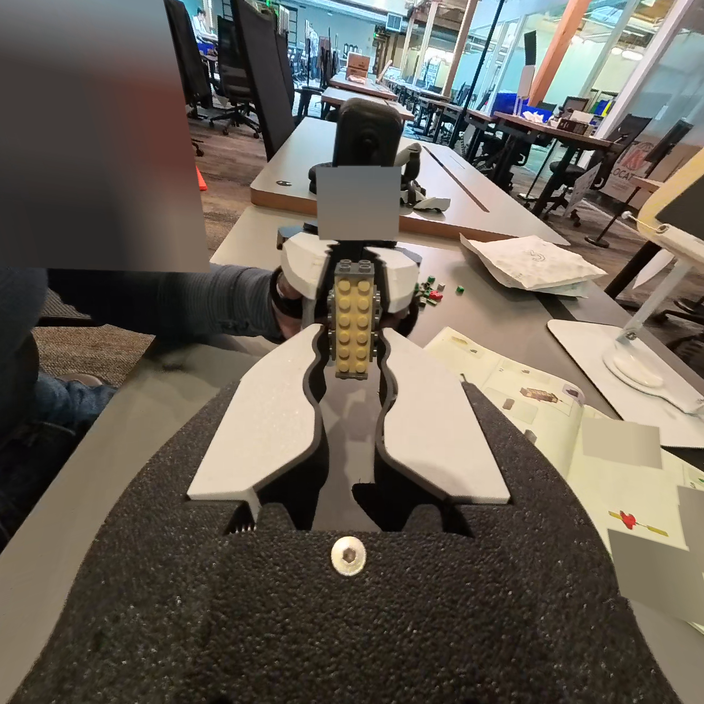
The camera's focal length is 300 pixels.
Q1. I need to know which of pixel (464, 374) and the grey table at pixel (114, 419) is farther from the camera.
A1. Looks like pixel (464, 374).

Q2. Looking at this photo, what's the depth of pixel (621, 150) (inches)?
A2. It's about 105.8 in away.

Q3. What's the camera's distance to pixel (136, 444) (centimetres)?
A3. About 23.8 cm from the camera.

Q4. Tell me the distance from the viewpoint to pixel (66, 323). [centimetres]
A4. The depth is 36.0 cm.

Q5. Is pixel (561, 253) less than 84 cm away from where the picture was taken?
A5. Yes

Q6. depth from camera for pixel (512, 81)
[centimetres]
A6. About 458.5 cm.

